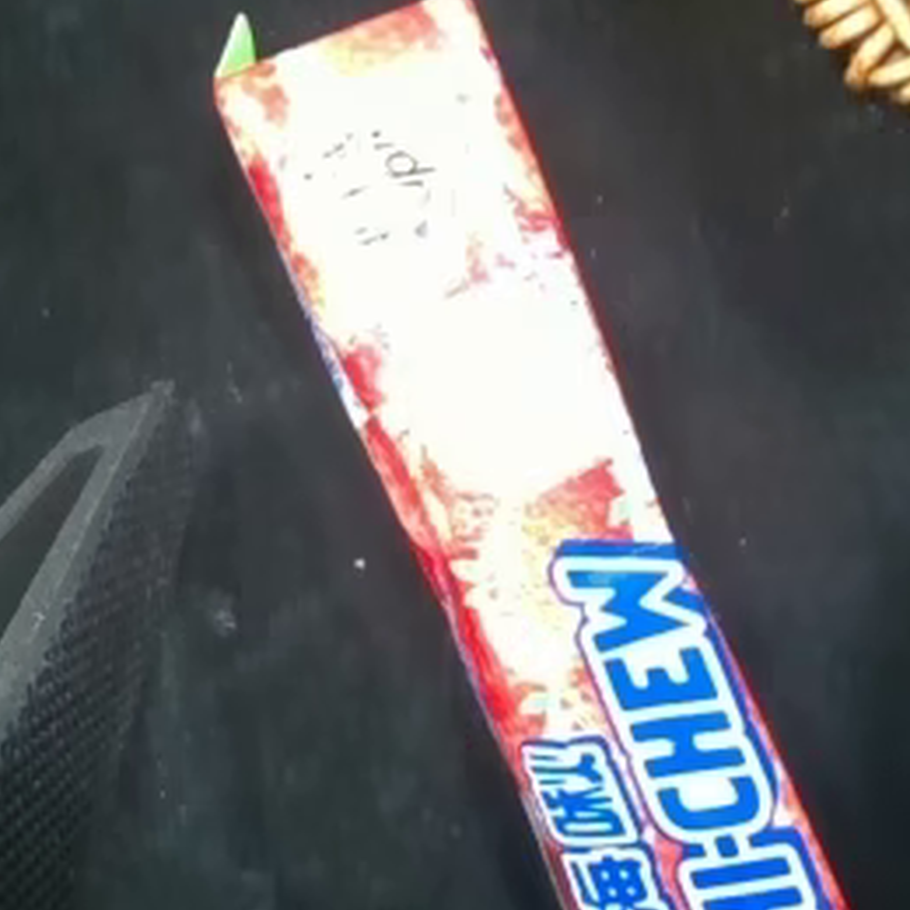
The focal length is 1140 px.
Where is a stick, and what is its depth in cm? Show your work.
Location: (540, 537)
Edges: (444, 602), (663, 511)
Size in the image = sqrt((663 - 444)^2 + (602 - 511)^2) = 237 px
True size ≈ 2.4 cm
Depth = focal length * true size / size in the image = 1140 * 2.4 / 237 = 11.5 cm
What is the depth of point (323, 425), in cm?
13.0
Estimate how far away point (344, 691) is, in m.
0.130
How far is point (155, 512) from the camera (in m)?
0.117
